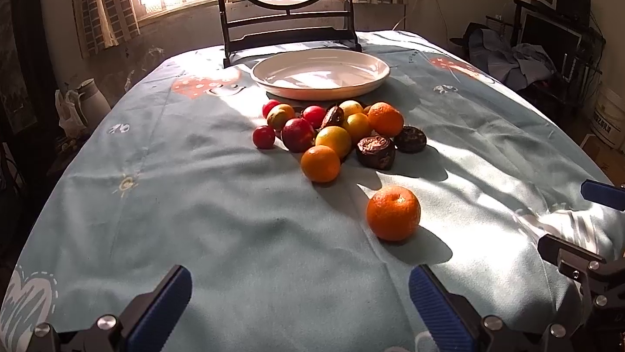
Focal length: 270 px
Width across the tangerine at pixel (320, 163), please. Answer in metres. Somewhere near 0.039 m.
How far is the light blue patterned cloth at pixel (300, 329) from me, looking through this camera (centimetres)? About 15.5 cm.
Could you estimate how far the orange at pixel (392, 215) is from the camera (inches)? It's 7.7 in away.
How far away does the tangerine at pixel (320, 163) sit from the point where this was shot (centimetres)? The camera is 26.0 cm from the tangerine at pixel (320, 163).
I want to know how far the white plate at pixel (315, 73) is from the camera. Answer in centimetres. 50.3 cm from the camera.
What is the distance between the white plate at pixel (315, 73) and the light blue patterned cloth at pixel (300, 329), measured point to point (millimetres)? About 475 mm apart.
